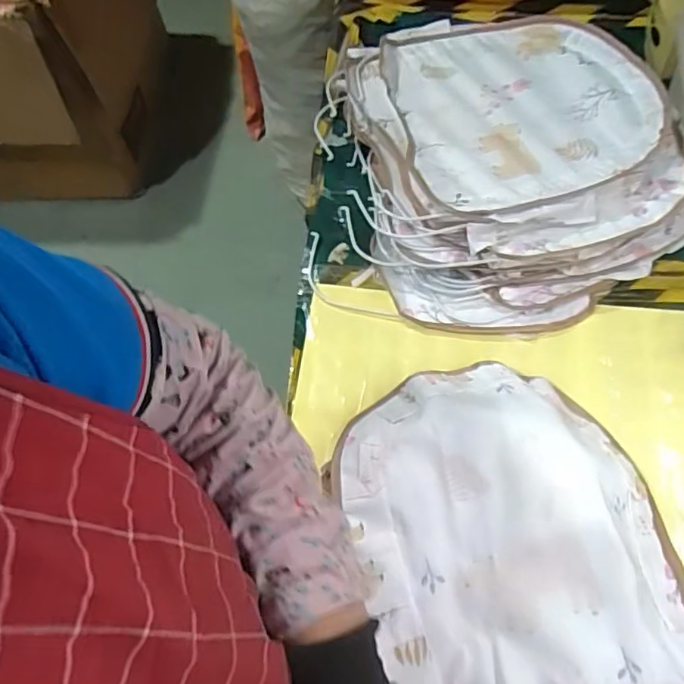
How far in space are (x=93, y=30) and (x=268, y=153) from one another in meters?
0.54

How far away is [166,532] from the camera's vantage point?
0.28 metres

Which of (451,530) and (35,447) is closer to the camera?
(35,447)

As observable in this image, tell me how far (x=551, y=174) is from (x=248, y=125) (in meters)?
1.43

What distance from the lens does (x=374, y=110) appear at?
859mm

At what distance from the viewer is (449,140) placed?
2.624ft

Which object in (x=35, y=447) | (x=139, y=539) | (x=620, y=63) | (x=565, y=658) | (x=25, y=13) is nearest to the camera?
(x=35, y=447)

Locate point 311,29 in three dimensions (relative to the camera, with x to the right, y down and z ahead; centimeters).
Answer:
(-5.3, -64.8, 128.9)

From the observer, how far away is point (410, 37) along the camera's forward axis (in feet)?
3.01

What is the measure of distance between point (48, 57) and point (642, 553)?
1600mm

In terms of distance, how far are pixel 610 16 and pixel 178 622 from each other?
3.925 feet

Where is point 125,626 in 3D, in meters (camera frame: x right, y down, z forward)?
(-0.082, 0.110, 0.230)

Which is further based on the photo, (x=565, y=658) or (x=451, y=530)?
(x=451, y=530)

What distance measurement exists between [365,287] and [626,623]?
0.49m

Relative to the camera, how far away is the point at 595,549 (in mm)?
520

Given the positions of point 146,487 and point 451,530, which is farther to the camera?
point 451,530

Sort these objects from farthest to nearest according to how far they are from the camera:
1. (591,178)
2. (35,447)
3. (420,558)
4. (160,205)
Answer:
(160,205)
(591,178)
(420,558)
(35,447)

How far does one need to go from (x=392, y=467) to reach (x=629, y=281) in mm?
412

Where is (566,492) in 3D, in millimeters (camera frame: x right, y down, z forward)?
(222, 148, 544)

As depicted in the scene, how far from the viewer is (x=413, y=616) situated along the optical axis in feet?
1.80

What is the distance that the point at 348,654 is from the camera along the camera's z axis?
1.098 feet

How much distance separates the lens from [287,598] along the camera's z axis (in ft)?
1.12

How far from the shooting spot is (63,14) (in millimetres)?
1678
